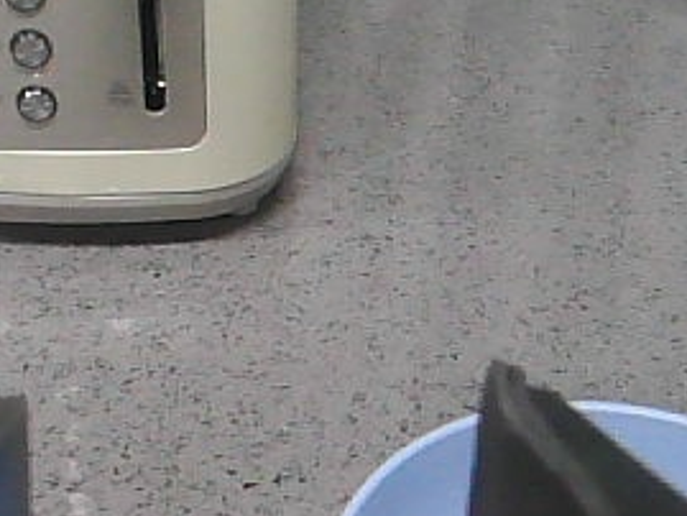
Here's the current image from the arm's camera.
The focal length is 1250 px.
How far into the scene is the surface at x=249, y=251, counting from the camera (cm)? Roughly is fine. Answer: 46 centimeters.
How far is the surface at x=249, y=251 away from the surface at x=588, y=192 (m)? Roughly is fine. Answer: 0.14 meters.
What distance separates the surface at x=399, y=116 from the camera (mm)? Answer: 549 millimeters.
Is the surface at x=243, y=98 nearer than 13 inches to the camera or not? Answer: No.
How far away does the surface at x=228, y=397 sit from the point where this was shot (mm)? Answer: 396 millimeters.
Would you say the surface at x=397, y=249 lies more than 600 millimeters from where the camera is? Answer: No.
